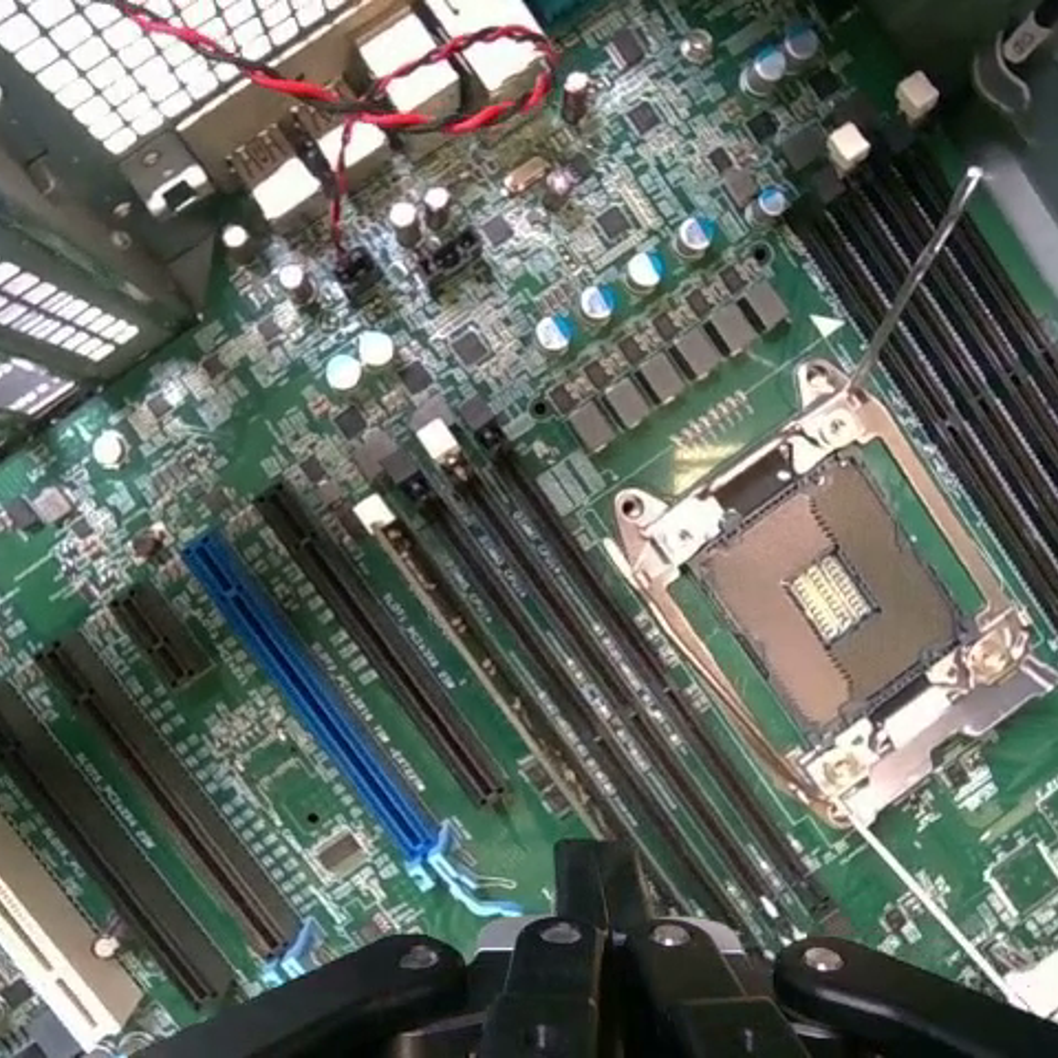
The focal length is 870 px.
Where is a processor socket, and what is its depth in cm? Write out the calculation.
Position in the image: (834, 594)
Edge pixels: (734, 459), (936, 751)
Size in pixels = √((936 - 734)² + (751 - 459)²) = 355 px
Physical size ≈ 8.6 cm
Depth = focal length × physical size / size in pixels = 870 × 8.6 / 355 = 21.1 cm
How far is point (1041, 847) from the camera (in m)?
0.225
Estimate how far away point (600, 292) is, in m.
0.203
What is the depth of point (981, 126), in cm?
20.8
